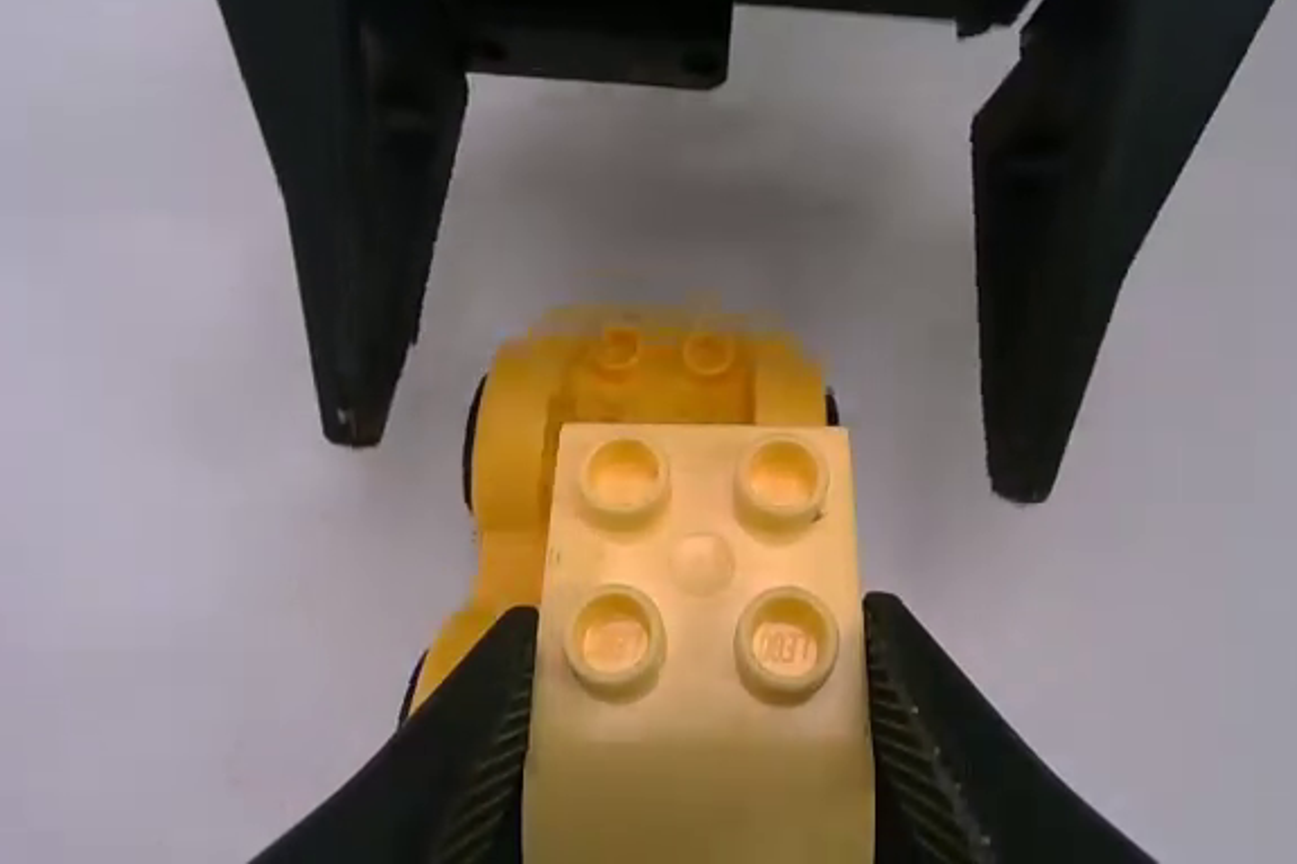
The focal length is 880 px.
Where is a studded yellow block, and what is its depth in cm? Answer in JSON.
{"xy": [700, 704], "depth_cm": 8.1}
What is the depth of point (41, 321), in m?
0.18
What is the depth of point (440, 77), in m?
0.15
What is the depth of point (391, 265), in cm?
13.2
